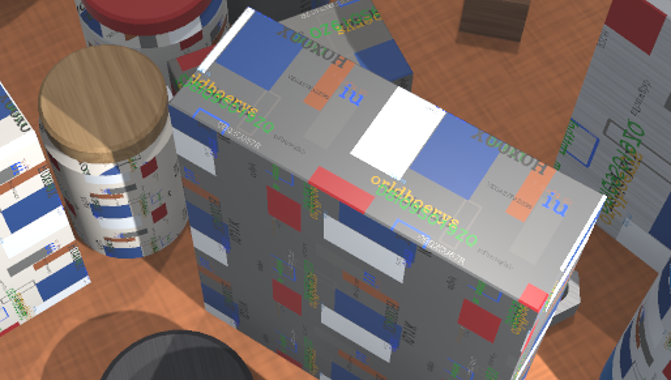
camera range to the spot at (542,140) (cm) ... 75.2
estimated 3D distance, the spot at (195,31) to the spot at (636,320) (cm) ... 28.2
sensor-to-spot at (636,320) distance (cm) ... 59.9
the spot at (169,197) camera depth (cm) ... 66.7
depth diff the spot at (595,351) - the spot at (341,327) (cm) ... 9.6
